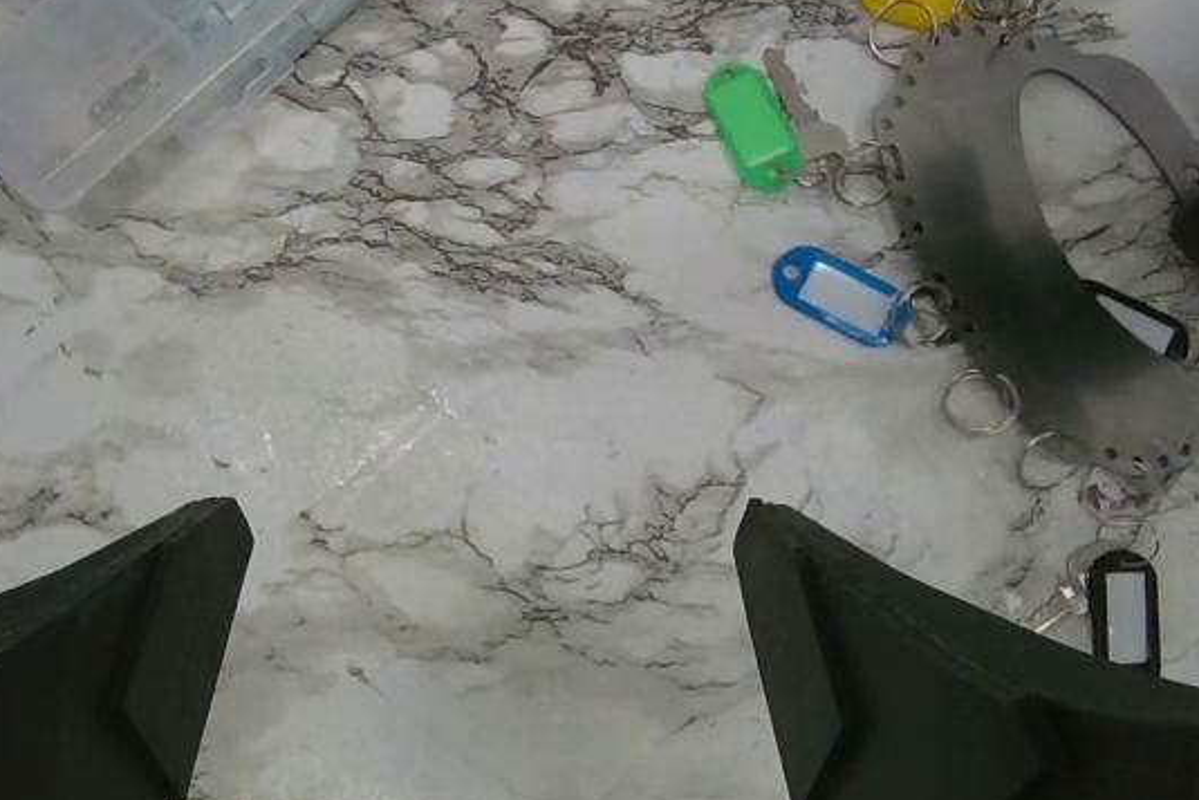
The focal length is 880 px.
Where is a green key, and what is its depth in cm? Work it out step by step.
Position in the image: (754, 126)
Edges: (724, 66), (784, 186)
Apparent size = √((784 - 724)² + (186 - 66)²) = 134 px
True size ≈ 4.8 cm
Depth = focal length × true size / apparent size = 880 × 4.8 / 134 = 31.5 cm
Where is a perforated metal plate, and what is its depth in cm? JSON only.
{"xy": [1137, 413], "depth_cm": 30.1}
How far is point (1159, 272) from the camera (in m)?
0.308
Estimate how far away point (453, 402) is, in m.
0.297
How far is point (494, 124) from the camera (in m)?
0.309
